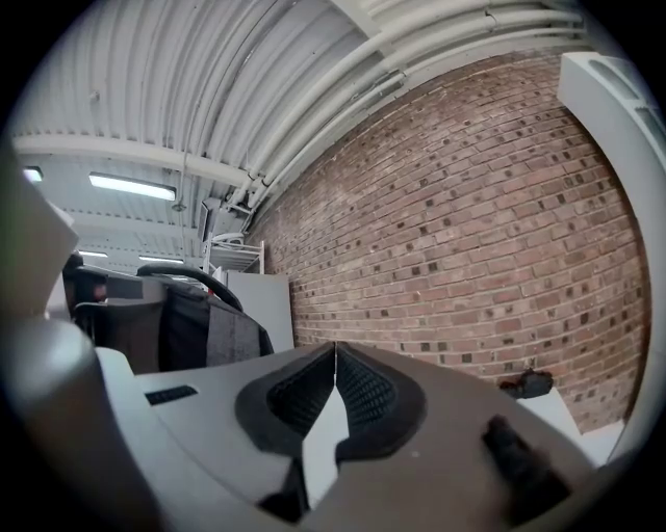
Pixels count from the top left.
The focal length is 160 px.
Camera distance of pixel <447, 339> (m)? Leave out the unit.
0.551
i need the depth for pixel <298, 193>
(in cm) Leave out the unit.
145.9
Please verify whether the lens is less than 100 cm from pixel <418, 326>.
Yep
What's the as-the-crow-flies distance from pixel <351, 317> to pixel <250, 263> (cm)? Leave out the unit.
168.1
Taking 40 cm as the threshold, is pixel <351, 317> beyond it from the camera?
Yep
